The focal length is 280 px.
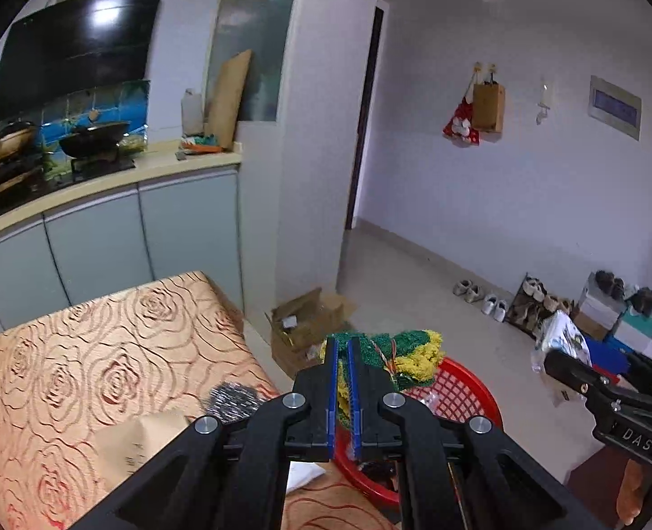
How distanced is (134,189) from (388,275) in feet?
5.125

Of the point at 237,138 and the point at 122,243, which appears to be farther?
the point at 237,138

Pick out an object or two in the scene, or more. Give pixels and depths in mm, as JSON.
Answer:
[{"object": "green-yellow scrubber", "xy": [407, 353], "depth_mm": 122}]

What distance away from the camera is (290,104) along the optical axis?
700 millimetres

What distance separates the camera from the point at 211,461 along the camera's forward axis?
0.049m

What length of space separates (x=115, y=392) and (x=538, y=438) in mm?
1413

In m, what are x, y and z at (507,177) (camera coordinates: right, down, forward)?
(1.150, -0.578, 1.433)

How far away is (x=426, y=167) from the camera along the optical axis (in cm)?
186.6

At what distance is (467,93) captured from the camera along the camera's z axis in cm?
140.5

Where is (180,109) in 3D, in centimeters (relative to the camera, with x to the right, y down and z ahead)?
(-74.9, -79.9, 111.1)

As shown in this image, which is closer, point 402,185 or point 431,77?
point 431,77

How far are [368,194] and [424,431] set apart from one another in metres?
2.412

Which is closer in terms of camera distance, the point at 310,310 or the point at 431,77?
the point at 310,310

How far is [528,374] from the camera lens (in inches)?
43.01

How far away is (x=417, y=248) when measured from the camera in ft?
6.942

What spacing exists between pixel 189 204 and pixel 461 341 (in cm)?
142.2

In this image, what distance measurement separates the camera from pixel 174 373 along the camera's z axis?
0.255 m

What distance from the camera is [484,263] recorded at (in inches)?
67.94
